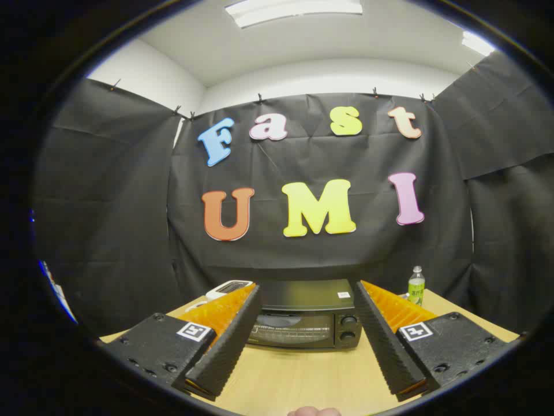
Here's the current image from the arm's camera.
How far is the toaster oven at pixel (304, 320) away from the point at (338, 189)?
Roughly 0.720 m in a straight line.

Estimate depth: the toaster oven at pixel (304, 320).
The depth is 0.347 m.

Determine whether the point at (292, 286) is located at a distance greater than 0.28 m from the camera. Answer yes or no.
yes

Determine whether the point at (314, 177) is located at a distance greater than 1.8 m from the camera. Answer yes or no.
no

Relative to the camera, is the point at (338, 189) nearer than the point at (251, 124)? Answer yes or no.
yes

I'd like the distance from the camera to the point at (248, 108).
1.209 m, roughly.

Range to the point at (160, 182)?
It's about 1.037 m away.

